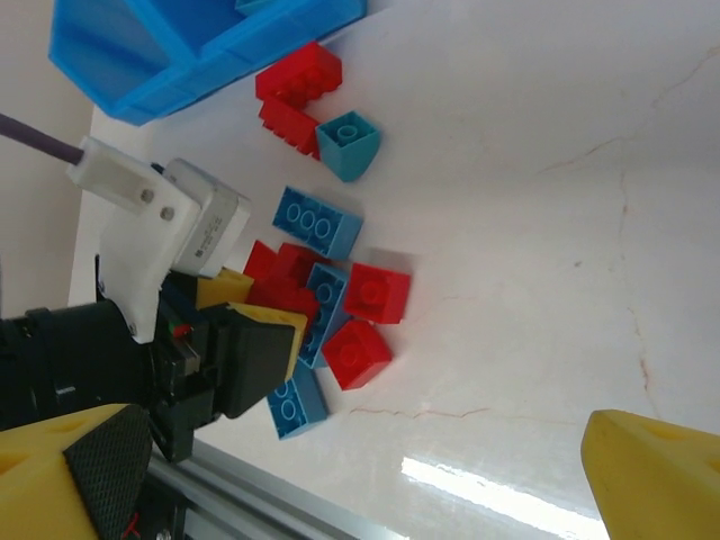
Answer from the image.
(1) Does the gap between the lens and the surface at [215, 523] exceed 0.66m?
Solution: Nope.
